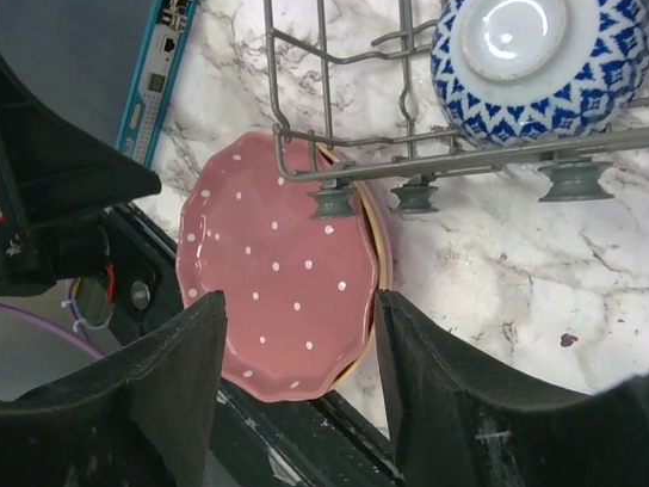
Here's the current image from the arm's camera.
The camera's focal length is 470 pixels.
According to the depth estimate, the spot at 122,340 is 521 mm from the camera.
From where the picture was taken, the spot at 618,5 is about 213 mm away.
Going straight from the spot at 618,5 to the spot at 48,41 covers 520 mm.
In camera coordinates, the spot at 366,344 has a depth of 295 mm.
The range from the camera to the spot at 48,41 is 487 mm.
